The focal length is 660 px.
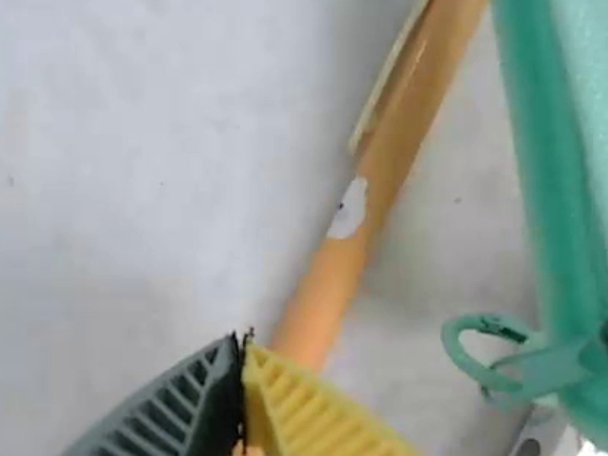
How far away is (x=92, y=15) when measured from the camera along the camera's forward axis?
13.9 centimetres

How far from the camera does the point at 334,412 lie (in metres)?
0.11

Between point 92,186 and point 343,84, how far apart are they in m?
0.06

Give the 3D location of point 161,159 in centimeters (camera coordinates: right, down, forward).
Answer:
(-3.0, -1.4, 14.0)

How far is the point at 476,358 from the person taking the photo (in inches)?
5.87

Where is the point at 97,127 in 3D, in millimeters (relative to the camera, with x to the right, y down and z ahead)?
(-43, -21, 139)

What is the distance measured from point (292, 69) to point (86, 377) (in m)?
0.08

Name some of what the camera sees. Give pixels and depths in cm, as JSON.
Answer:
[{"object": "orange pen", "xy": [383, 178], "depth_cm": 14.3}]

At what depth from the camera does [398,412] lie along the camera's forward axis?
14.8 centimetres

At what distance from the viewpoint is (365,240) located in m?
0.14

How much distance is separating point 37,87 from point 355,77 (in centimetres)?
6.7

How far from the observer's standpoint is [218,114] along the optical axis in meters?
0.14

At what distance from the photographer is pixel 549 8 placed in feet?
0.39

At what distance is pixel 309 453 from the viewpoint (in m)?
0.10

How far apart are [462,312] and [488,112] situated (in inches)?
1.77
